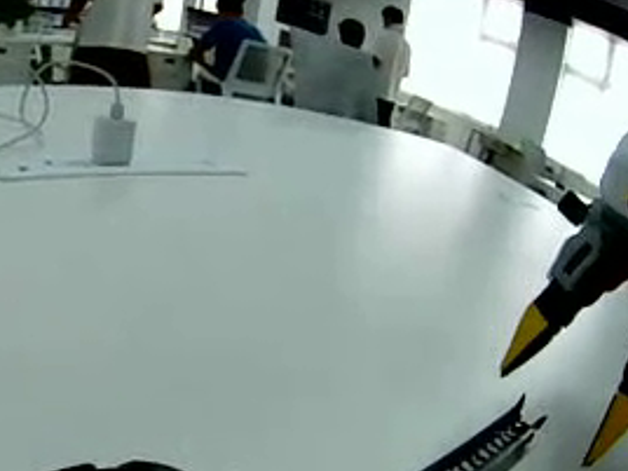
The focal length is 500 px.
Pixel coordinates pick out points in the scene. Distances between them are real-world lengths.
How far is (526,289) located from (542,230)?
50.8 cm

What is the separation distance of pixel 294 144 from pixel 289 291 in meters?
0.585

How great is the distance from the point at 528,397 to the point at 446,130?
6.032m

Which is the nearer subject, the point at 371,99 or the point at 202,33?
the point at 371,99

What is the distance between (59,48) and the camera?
2.989 m

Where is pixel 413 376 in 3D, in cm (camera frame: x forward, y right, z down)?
(31.7, 6.9, 8.7)

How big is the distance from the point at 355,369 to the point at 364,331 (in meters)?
0.049

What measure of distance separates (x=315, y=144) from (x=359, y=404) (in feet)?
2.469

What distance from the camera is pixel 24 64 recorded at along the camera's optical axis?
8.717 ft

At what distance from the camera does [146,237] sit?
372mm

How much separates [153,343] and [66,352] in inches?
1.92

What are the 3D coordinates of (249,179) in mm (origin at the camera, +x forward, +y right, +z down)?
(605, -76, -68)

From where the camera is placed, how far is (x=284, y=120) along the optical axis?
1.139 metres

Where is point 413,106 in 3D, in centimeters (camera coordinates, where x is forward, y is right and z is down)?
(611.9, 133.8, -160.7)

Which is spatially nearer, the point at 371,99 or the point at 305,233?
the point at 305,233

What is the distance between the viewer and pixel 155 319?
0.277 meters

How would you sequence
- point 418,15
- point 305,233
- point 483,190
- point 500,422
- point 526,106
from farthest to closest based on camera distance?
point 418,15, point 526,106, point 483,190, point 305,233, point 500,422

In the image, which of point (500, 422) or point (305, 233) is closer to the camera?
point (500, 422)

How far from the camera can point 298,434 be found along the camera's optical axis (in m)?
0.232

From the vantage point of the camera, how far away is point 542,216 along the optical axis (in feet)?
3.942

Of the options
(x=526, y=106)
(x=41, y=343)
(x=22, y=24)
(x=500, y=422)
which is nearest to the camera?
(x=41, y=343)

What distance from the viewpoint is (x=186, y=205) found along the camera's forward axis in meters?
0.464

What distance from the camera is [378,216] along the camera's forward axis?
2.068 ft
